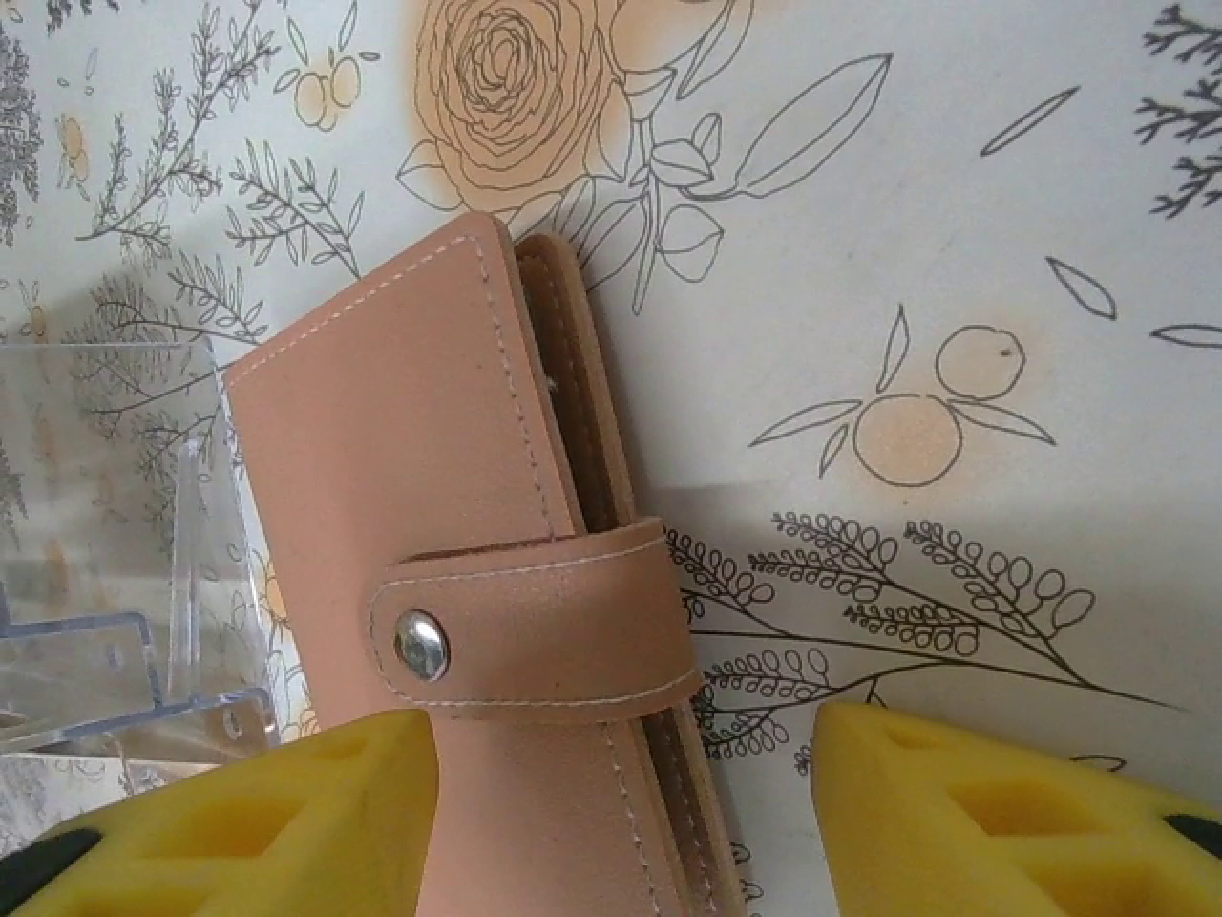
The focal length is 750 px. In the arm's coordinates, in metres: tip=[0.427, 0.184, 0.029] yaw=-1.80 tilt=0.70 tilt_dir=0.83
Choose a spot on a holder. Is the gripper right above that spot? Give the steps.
Holder: at (478, 495)
Where the gripper would land: (626, 742)
Offset right in the image: about -0.019 m
Offset up in the image: about 0.030 m
Image right, in the arm's axes = (cos(yaw), sin(yaw)) = (cos(-1.80), sin(-1.80)) = (-0.227, -0.974)
Image up, in the arm's axes = (-sin(yaw), cos(yaw)) = (0.974, -0.227)
Move = offset right * image right + offset up * image up = -0.019 * (-0.227, -0.974) + 0.030 * (0.974, -0.227) = (0.034, 0.012) m
Goal = tip + move = (0.427, 0.184) + (0.034, 0.012) = (0.461, 0.196) m
Length of the move = sqrt(0.034^2 + 0.012^2) = 0.036 m
Lined up (within 0.02 m)? 0.036 >= 0.02, so no
